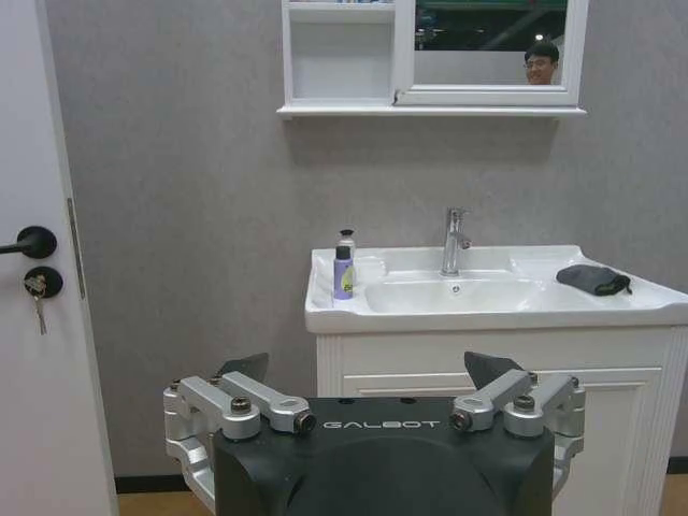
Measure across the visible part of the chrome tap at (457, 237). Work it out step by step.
Physical size ≈ 17.6 cm
Endpoints: (454, 275), (461, 208)
Size in the image = √((461 − 454)² + (275 − 208)²) = 67 px
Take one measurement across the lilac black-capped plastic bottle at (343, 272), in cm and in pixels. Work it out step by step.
Physical size ≈ 11.3 cm
Endpoints: (343, 246), (343, 299)
Size in the image = 299 − 246 = 53 px
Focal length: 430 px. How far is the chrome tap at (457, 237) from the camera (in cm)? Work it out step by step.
Distance = focal length × physical size / size in the image = 430 × 17.6 / 67 = 113.0 cm
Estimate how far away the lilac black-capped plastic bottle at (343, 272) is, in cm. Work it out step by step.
Distance = focal length × physical size / size in the image = 430 × 11.3 / 53 = 91.7 cm
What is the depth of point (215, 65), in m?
1.006
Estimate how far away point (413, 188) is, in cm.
110.0
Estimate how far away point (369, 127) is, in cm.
106.0
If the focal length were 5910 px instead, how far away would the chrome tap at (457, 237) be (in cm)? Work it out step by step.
Distance = focal length × physical size / size in the image = 5910 × 17.6 / 67 = 1552.5 cm
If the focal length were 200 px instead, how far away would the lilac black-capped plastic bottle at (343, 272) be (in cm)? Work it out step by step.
Distance = focal length × physical size / size in the image = 200 × 11.3 / 53 = 42.6 cm
